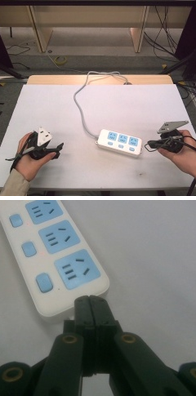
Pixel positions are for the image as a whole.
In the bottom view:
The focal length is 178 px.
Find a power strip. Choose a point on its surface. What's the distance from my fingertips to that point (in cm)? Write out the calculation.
Where the fingertips would meet: at (87, 308), depth ≈ 11.2 cm
Power strip: at (55, 252), depth ≈ 17.3 cm
Ahead = object depth - fingertip depth = 17.3 - 11.2 = 6.1 cm
Right of the fingertips ≈ -2.6 cm
Down from the fingertips ≈ -5.1 cm
Straight-line distance = sqrt(ahead^2 + right^2 + down^2) = sqrt(6.1^2 + (-2.6)^2 + (-5.1)^2) = 8.4 cm
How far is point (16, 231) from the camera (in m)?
0.186
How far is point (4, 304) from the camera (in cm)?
18.7
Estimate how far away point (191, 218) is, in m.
0.218
